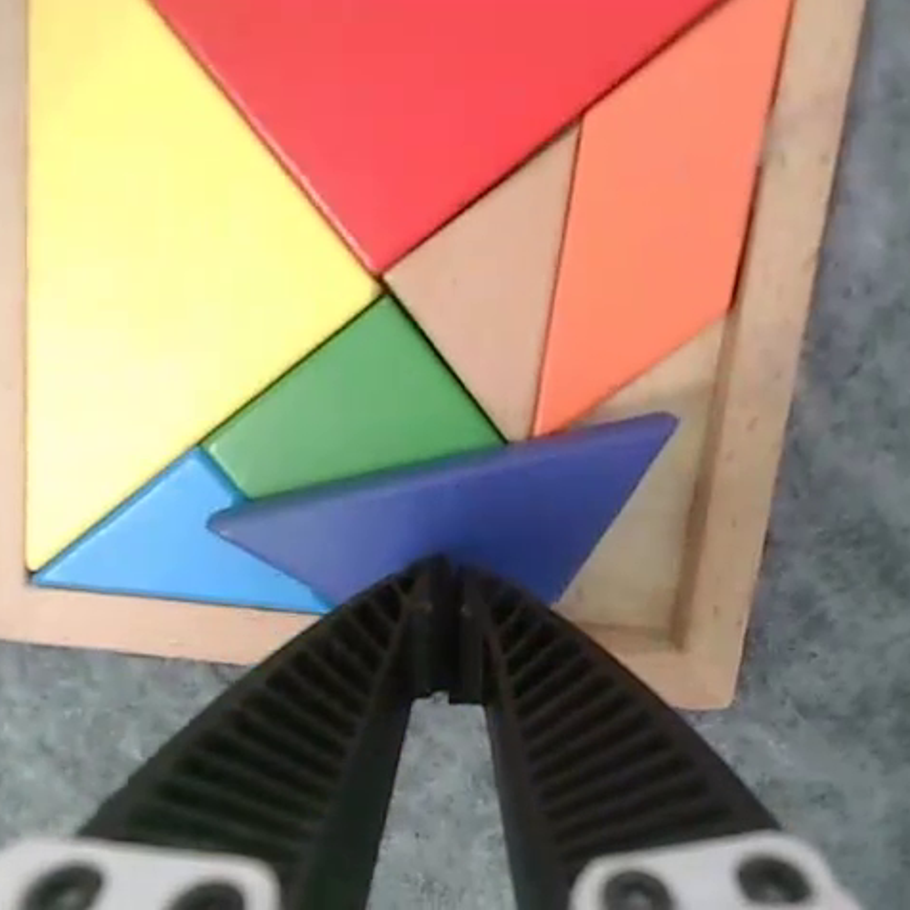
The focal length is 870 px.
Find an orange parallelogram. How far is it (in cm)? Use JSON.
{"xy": [658, 222], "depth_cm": 12.4}
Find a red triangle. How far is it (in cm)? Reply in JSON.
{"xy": [402, 90], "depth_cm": 12.0}
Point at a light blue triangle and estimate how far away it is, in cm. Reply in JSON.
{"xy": [153, 547], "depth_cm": 13.4}
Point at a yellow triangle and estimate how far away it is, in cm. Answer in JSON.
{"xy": [153, 280], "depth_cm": 12.6}
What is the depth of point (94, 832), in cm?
7.7
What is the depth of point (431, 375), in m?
0.13
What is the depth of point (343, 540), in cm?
12.8
